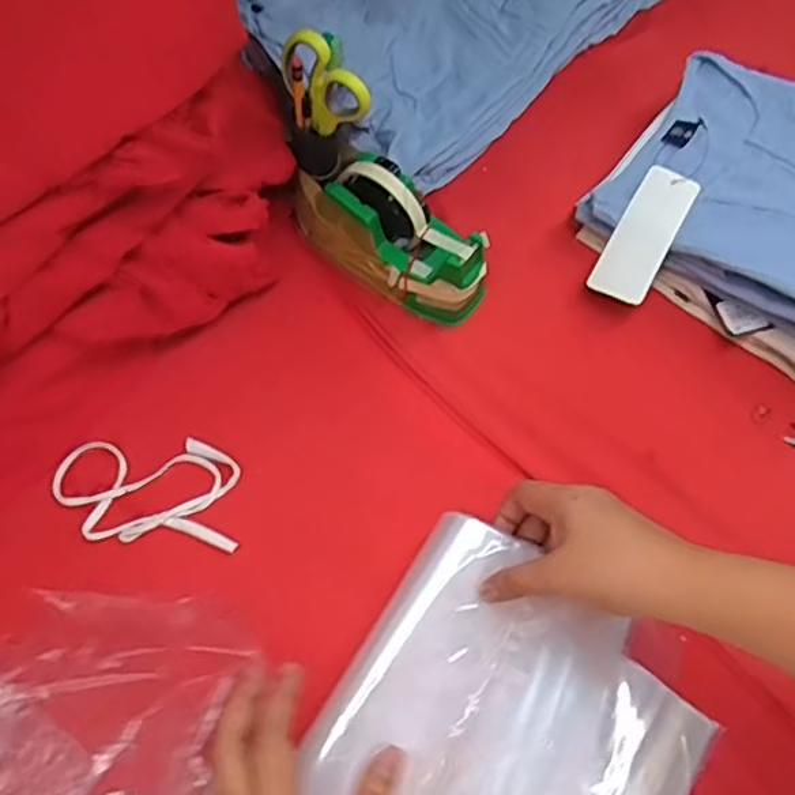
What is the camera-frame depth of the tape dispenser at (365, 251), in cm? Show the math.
Edge pixels: (299, 171), (484, 293)
Physical size across the view ≈ 18.6 cm
Size in pixels = √((484 − 299)² + (293 − 171)²) = 222 px
Focal length ≈ 760 px
Distance from the camera = focal length × physical size / size in pixels = 760 × 18.6 / 222 = 63.7 cm
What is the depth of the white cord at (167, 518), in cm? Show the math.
Edge pixels: (55, 471), (234, 487)
Physical size across the view ≈ 13.7 cm
Size in pixels = √((234 − 55)² + (487 − 471)²) = 180 px
Distance from the camera = focal length × physical size / size in pixels = 760 × 13.7 / 180 = 57.8 cm
